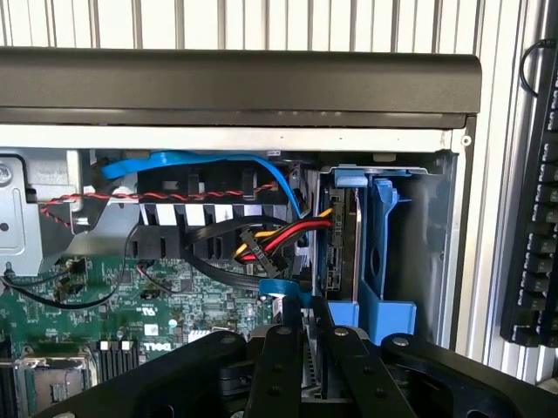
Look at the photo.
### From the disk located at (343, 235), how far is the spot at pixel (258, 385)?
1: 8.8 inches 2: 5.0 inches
2: 5.0 inches

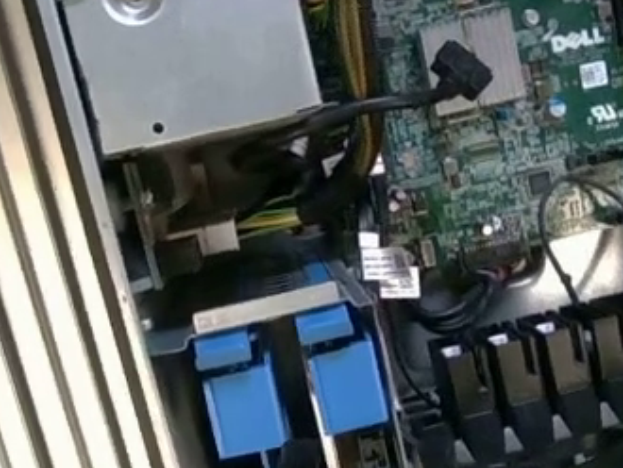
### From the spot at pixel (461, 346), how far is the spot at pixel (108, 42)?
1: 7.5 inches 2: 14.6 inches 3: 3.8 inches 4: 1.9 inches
1: 7.5 inches

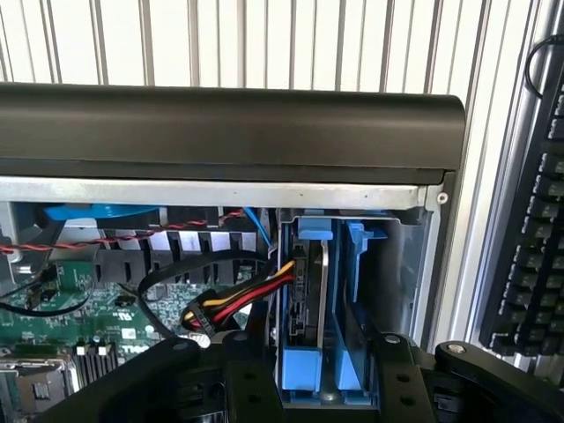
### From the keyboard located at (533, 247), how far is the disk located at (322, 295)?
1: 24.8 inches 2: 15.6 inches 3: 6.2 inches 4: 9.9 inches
4: 9.9 inches

